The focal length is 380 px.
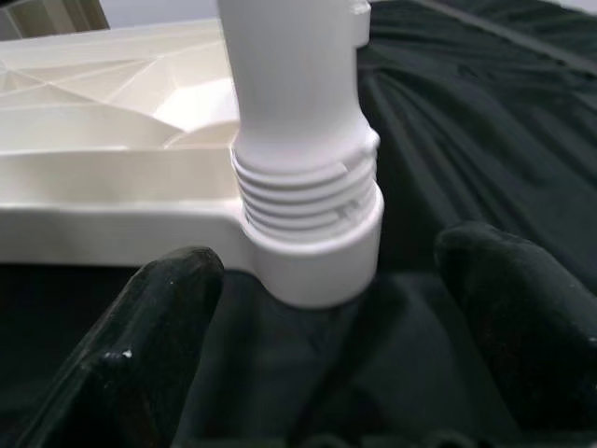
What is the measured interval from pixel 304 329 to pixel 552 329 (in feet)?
0.277

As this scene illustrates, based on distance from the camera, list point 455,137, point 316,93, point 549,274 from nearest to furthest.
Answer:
point 549,274 < point 316,93 < point 455,137

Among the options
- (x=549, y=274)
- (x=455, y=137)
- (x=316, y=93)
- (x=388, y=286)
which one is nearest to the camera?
(x=549, y=274)

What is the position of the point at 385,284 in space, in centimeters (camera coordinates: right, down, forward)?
(3.4, 2.5, 14.5)

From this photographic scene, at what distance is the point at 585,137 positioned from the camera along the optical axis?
244 mm

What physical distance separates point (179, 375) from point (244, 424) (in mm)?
48

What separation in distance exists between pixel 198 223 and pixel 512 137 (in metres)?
0.217

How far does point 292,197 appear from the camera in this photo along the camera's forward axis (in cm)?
10.6

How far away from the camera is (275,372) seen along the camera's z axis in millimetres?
119

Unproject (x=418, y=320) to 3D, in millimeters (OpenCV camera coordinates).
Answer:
(41, 35, 129)

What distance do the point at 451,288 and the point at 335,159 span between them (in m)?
0.046

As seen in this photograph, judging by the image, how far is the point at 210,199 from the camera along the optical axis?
14.4 centimetres

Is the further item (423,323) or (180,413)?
(423,323)

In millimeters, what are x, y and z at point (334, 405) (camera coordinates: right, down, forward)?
(10, 54, 108)

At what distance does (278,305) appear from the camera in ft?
0.463

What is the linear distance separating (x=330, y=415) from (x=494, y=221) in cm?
11.7

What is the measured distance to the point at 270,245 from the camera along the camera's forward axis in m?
0.121

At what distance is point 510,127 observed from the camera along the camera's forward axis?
26.2 centimetres

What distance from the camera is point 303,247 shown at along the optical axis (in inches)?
4.64

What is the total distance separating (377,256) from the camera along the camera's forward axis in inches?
5.62

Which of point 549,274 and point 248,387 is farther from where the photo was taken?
point 248,387

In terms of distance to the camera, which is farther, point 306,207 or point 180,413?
point 306,207
